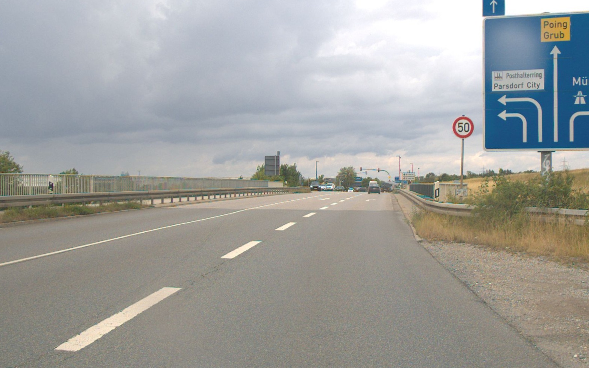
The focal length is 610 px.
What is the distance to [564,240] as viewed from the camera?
1090 cm

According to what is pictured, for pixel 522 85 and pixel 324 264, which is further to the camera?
pixel 522 85

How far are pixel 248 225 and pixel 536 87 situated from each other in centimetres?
895

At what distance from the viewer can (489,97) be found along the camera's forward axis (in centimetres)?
1633

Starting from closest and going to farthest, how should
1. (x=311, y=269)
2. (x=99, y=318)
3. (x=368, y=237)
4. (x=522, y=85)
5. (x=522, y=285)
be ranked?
(x=99, y=318), (x=522, y=285), (x=311, y=269), (x=368, y=237), (x=522, y=85)

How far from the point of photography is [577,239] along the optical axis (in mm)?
11192

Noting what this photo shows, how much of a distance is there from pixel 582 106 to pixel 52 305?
13804mm

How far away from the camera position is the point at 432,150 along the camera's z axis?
16690mm

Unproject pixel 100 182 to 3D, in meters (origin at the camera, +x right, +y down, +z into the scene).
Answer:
(-9.47, -0.09, 30.09)

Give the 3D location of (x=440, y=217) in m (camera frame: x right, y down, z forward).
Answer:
(4.13, 0.91, 17.04)

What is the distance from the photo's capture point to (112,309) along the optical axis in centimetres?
675

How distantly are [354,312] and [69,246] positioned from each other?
26.1 ft

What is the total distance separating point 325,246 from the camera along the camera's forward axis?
1311cm

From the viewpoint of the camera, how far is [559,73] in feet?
51.8

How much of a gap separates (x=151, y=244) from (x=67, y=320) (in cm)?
674

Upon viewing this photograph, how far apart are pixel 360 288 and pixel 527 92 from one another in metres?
10.2

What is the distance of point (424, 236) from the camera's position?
48.7 feet

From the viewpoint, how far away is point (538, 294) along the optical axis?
302 inches

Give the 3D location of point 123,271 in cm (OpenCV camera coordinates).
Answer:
(-258, 126, 936)

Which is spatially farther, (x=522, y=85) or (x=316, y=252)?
(x=522, y=85)

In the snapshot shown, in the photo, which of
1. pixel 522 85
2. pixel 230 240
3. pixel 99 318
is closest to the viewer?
pixel 99 318

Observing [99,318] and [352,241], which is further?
[352,241]

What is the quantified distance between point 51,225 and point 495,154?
12.7 metres
